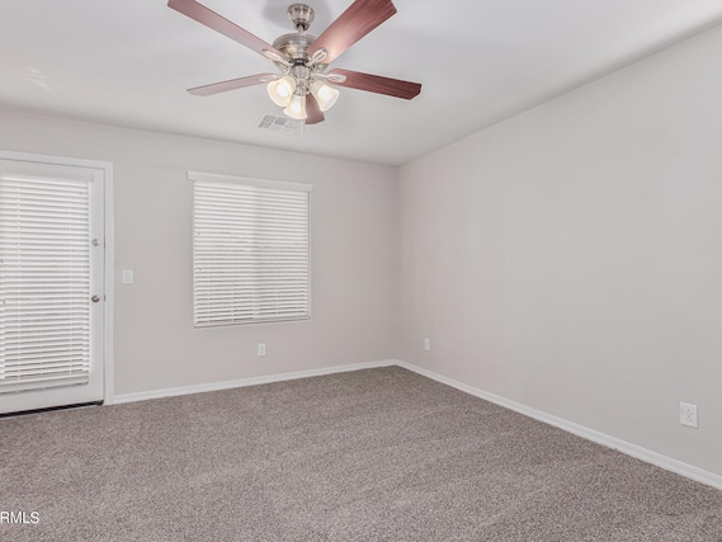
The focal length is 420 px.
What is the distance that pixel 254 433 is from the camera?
308cm

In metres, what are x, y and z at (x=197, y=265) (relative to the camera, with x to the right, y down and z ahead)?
(-1.60, -0.05, 4.10)

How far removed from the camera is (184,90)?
302 centimetres

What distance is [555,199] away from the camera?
3.25 metres

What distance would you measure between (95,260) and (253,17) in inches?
105

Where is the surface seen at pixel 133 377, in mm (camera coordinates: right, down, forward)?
(-2082, 977, 3833)

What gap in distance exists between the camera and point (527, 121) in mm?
3480

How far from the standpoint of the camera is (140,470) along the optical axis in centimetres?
251

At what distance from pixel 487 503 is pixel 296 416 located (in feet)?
5.67

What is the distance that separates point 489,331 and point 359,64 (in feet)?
8.30

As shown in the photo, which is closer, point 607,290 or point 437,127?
point 607,290

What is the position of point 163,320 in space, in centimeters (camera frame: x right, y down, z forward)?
(-188, 47, 397)

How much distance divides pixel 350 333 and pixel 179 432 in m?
2.28

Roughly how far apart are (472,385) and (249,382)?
225cm

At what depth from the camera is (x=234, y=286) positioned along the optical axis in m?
4.29

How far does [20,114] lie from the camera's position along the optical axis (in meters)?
3.43

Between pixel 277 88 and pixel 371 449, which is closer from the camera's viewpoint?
pixel 277 88

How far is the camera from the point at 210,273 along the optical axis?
13.7 ft

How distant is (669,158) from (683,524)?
1.97 metres

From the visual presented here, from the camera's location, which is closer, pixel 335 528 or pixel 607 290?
pixel 335 528

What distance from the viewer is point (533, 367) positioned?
11.3 feet

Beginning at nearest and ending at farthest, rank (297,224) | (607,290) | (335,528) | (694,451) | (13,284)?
1. (335,528)
2. (694,451)
3. (607,290)
4. (13,284)
5. (297,224)

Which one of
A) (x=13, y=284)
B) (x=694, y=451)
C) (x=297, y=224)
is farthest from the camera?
(x=297, y=224)
